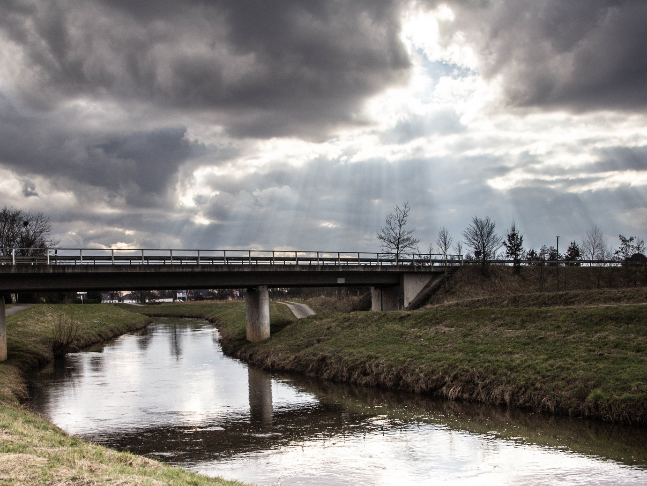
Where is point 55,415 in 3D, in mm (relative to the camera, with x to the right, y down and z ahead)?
(-11908, 7657, 24081)

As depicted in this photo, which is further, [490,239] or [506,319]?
[490,239]

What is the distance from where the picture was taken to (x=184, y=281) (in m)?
45.7

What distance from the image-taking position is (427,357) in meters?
31.2

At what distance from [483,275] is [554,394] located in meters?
41.1

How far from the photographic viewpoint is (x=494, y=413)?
2356cm

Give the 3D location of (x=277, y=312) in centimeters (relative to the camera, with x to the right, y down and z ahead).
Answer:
(-615, 931, 7336)

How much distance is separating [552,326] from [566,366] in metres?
6.00

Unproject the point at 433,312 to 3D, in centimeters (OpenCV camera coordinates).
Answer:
(789, 501, 3983)

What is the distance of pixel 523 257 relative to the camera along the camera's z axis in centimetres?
7458

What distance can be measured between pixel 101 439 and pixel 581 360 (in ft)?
66.9

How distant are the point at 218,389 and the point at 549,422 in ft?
57.7

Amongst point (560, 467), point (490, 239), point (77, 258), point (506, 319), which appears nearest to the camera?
point (560, 467)

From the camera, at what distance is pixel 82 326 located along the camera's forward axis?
6483 cm

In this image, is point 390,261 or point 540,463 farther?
point 390,261

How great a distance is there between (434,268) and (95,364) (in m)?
35.8

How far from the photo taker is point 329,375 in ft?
114

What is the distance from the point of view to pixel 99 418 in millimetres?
23792

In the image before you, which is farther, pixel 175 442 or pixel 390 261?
pixel 390 261

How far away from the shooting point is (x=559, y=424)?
21111 millimetres

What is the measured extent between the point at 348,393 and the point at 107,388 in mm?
13848

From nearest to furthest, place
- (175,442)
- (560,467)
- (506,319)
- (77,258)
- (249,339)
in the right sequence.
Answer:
(560,467)
(175,442)
(506,319)
(77,258)
(249,339)

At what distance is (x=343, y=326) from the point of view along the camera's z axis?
44001mm
